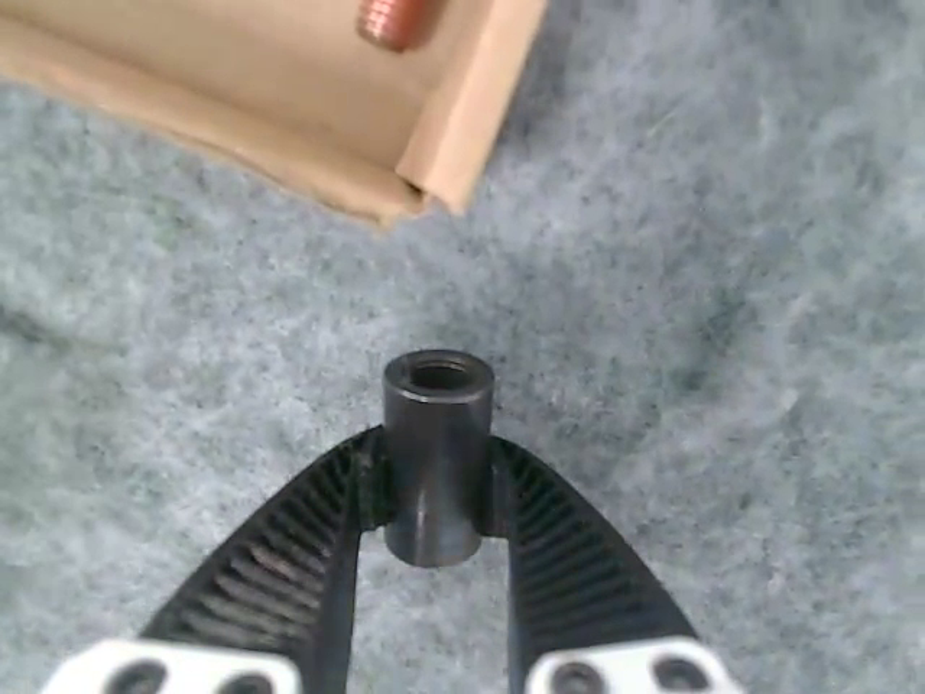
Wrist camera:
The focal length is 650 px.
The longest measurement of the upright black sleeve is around 0.038 m.
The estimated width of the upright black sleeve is 0.018 m.
